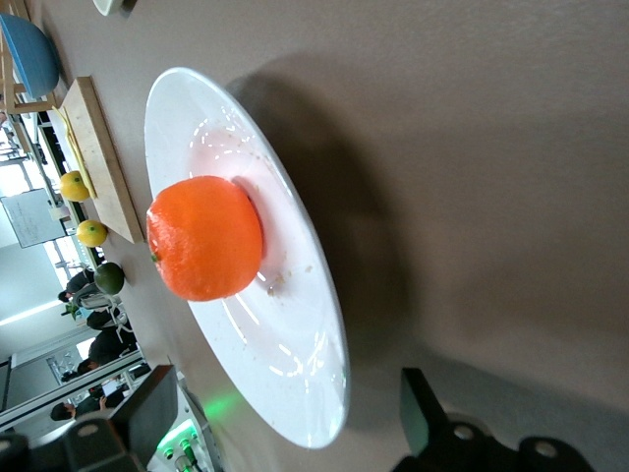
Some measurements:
Determine the distance from the orange seen at (x=205, y=236) to the surface at (x=406, y=214). No need to be exact. Reply in plain English.

10cm or so.

Calculate the distance from the surface at (x=461, y=78) to the surface at (x=199, y=414). No need to be exact. Reply in plain English.

That's roughly 69cm.

distance camera the orange seen at (x=205, y=236)
No need to be exact. Reply in plain English.

Looks like 19cm.

Distance from the surface at (x=119, y=118) to the surface at (x=200, y=442)? No need to be exact. Reply in plain English.

I'd say 53cm.

What's the distance between the surface at (x=576, y=210) and the surface at (x=278, y=83)? No need to be exact. Reply in plain English.

The distance is about 13cm.

Of the surface at (x=278, y=83) and the surface at (x=119, y=118), which is a longer way from the camera? Reply in plain English.

The surface at (x=119, y=118), I'd say.

Where along the depth axis is the surface at (x=461, y=78), counting from the camera? No need to be exact. Reply in plain English.

The camera is 10cm from the surface at (x=461, y=78).

